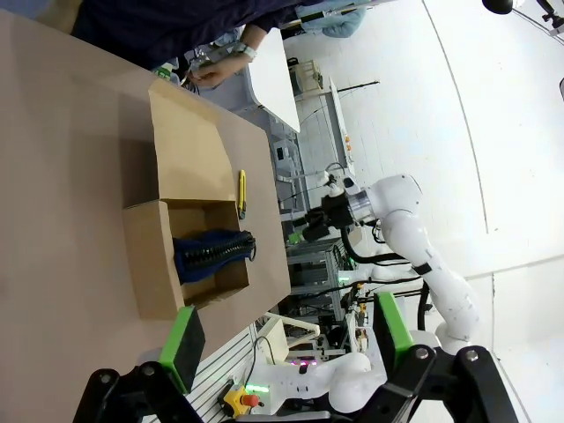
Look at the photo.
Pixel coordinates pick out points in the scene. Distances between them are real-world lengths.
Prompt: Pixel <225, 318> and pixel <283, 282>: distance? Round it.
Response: 39 cm

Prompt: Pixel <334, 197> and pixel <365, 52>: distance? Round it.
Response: 411 cm

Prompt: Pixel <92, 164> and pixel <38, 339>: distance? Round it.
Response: 26 cm

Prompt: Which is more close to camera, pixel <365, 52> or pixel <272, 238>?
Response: pixel <272, 238>

